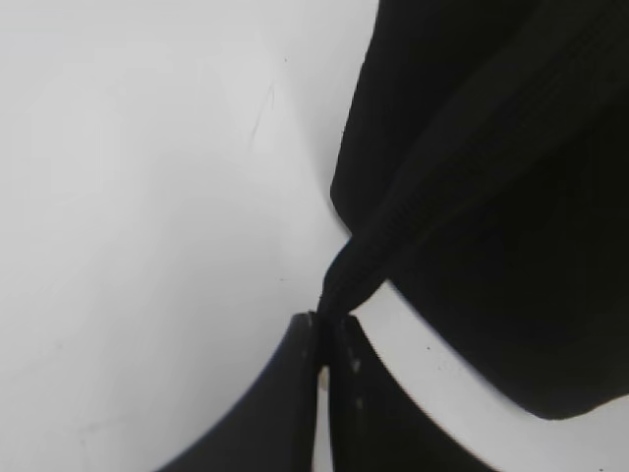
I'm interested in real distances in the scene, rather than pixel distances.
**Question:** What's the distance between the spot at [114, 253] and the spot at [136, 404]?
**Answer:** ~8.8 centimetres

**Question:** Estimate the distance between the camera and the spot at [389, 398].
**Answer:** ~8.1 centimetres

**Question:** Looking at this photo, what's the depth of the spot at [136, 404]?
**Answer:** ~24.6 centimetres

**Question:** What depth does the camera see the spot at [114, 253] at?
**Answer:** ~28.4 centimetres

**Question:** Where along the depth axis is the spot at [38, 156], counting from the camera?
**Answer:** ~31.9 centimetres

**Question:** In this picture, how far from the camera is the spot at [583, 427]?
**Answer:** ~22.2 centimetres

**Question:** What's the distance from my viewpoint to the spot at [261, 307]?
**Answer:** ~26.2 centimetres

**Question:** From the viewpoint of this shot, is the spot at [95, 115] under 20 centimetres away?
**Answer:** No

